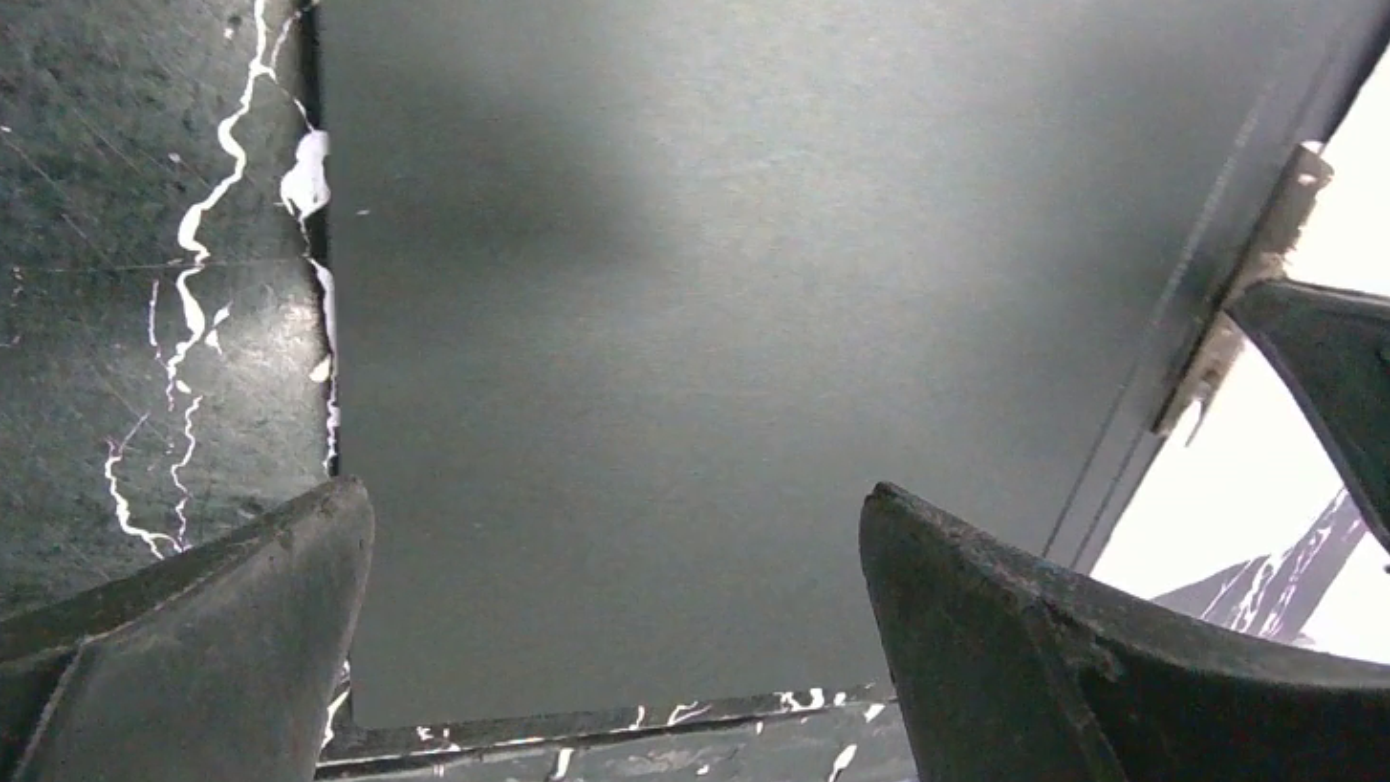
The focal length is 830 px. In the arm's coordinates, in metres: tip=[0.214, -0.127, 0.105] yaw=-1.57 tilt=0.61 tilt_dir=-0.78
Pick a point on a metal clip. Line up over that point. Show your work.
Metal clip: pixel (1306, 174)
Going straight down, the gripper lands at: (468, 331)
Gap right in the image ≈ 0.256 m
Gap up in the image ≈ 0.033 m
Image right, in the arm's axes = (cos(yaw), sin(yaw)) = (cos(-1.57), sin(-1.57)) = (0.001, -1.000)
Image up, in the arm's axes = (-sin(yaw), cos(yaw)) = (1.000, 0.001)
Move = gap right × image right + gap up × image up = 0.256 × (0.001, -1.000) + 0.033 × (1.000, 0.001) = (0.033, -0.256) m
New position = tip + move = (0.214, -0.127) + (0.033, -0.256) = (0.247, -0.383) m
Length of the move = √(0.033² + (-0.256)²) = 0.258 m
Lined up already (within 0.02 m)? 0.258 ≥ 0.02, so no
